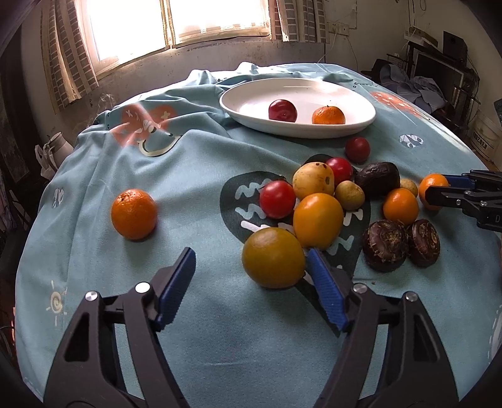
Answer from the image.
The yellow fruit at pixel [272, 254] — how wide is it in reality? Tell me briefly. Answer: About 3.8 centimetres.
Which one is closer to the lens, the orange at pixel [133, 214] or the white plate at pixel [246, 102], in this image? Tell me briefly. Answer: Pretty sure it's the orange.
